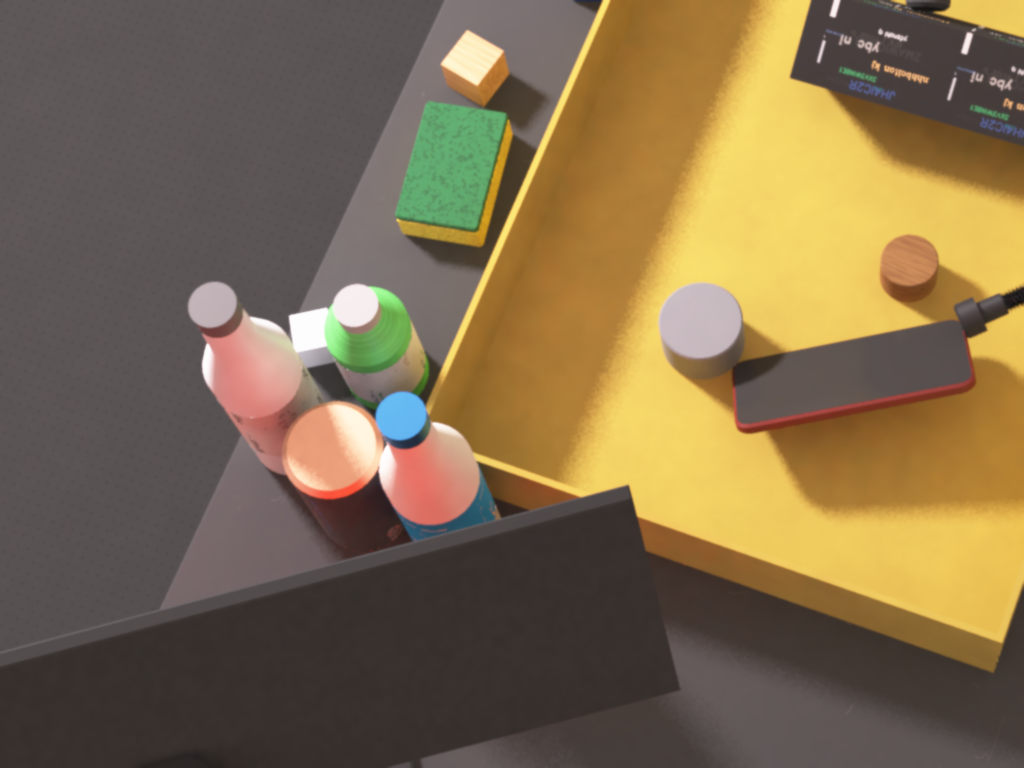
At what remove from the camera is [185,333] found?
2.558m

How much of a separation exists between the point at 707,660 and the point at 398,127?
0.461m

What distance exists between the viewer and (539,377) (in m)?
1.567

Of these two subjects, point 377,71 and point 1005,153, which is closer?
point 1005,153

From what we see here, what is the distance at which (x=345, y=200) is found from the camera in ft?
8.508

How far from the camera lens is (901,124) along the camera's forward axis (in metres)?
1.602

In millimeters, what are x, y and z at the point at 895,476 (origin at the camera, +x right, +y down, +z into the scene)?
(257, 62, 1508)

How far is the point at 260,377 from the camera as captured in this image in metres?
1.425

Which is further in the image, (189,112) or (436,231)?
(189,112)

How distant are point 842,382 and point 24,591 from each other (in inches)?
49.31

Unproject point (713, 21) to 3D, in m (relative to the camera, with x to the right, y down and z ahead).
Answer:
(0.148, -0.266, 1.652)

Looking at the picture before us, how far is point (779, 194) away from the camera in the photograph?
62.78 inches

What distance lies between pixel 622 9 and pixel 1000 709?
0.562 meters

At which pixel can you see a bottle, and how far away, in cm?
(375, 344), 149.1 cm

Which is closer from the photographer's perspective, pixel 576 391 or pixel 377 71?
pixel 576 391

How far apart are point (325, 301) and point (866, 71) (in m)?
0.413

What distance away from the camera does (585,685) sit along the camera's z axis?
127.8 cm

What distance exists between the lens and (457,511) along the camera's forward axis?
141.2 cm
